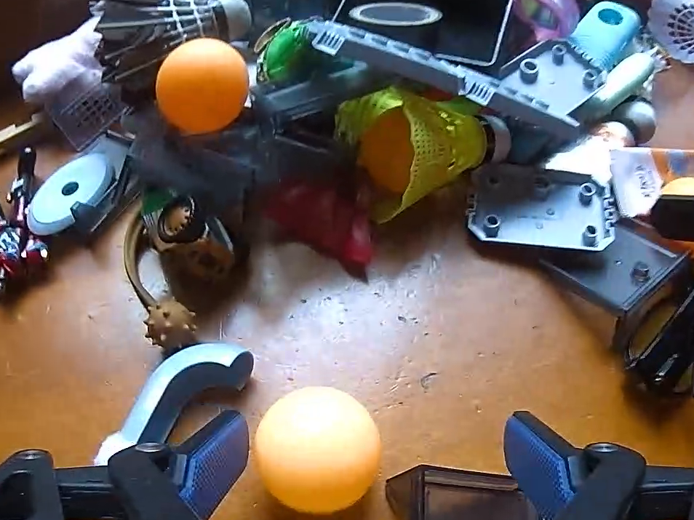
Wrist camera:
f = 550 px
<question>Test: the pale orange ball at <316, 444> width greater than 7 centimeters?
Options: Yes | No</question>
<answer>No</answer>
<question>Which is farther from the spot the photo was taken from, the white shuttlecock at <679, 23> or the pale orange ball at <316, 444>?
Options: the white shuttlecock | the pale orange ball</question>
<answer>the white shuttlecock</answer>
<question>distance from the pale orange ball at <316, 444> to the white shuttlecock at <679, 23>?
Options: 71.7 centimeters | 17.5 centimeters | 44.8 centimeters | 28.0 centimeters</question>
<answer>44.8 centimeters</answer>
